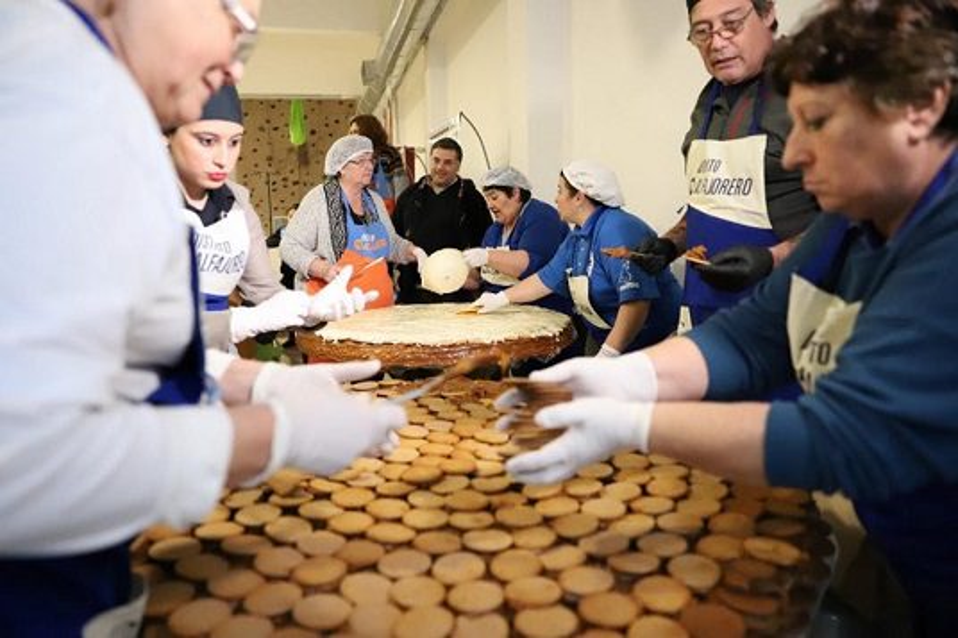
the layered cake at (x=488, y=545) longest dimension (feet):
2.9
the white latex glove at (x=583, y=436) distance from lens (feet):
3.9
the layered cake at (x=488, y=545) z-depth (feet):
4.1
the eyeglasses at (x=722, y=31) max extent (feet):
0.4
